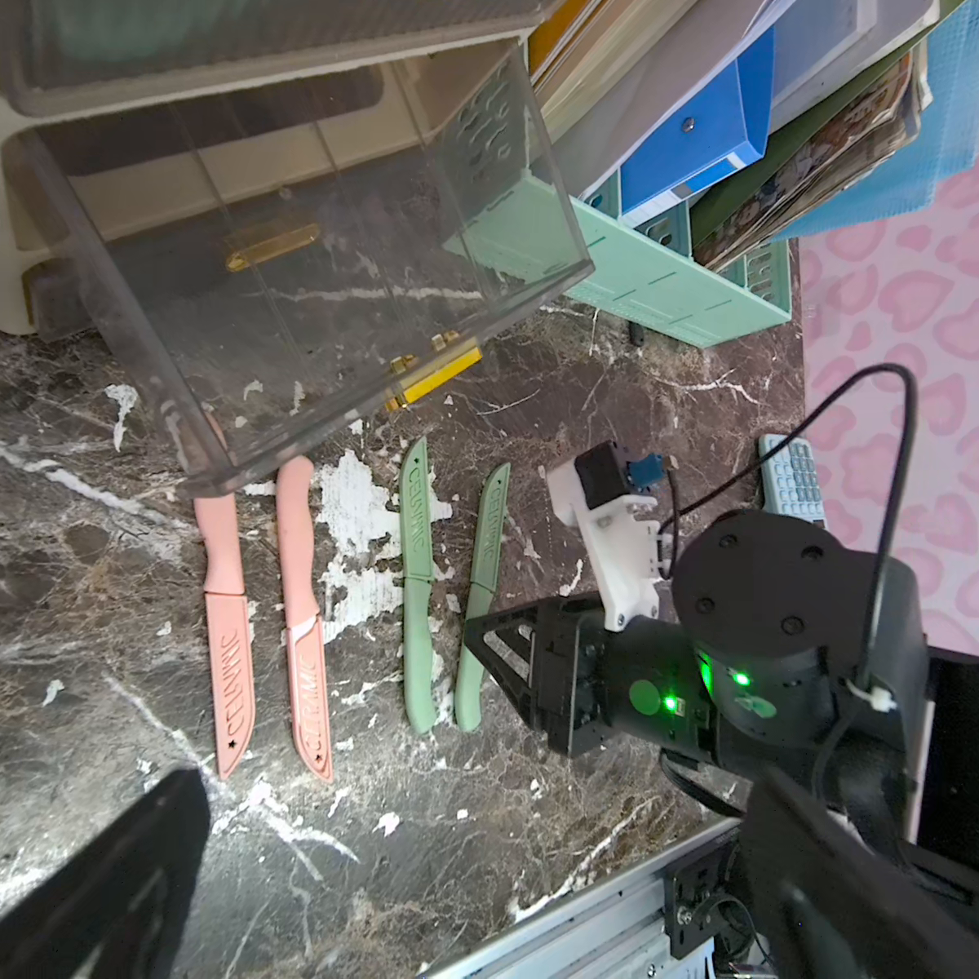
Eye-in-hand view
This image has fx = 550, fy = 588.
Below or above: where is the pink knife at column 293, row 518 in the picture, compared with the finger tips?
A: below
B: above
B

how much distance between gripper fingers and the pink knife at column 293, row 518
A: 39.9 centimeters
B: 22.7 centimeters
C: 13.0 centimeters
B

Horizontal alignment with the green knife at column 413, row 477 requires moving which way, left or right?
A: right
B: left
B

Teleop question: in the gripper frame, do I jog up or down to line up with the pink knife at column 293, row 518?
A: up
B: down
B

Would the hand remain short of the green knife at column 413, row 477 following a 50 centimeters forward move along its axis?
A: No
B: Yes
A

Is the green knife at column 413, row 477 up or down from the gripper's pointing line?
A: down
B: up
A

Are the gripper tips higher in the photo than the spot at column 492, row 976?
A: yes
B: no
A

